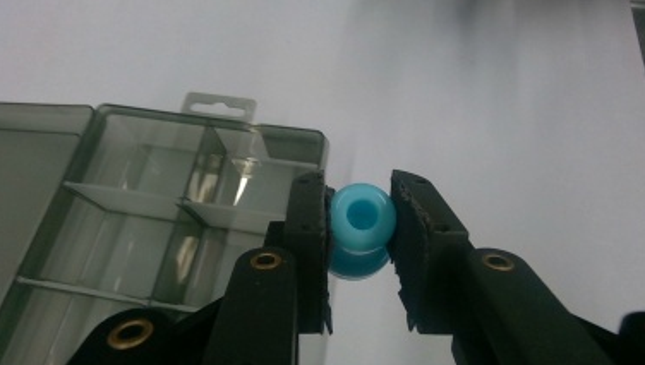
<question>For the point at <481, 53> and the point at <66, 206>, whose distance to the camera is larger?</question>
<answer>the point at <481, 53></answer>
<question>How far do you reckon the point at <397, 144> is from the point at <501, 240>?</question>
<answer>8.6cm</answer>
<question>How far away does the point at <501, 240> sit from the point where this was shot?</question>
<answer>21.7cm</answer>
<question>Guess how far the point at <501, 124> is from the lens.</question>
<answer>24.7cm</answer>
